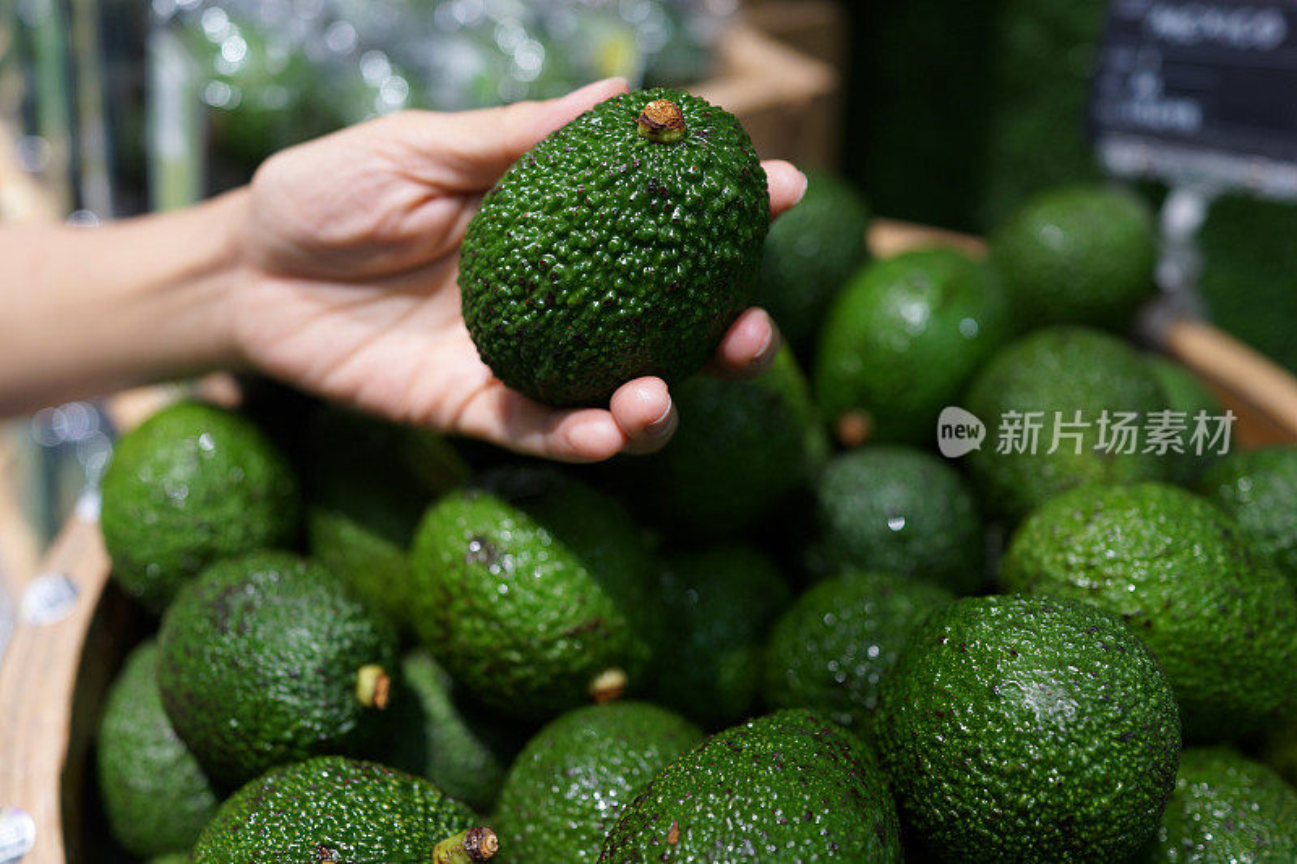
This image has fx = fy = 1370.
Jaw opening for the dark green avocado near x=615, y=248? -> 71 millimeters.
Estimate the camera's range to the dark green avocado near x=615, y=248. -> 356 millimeters.
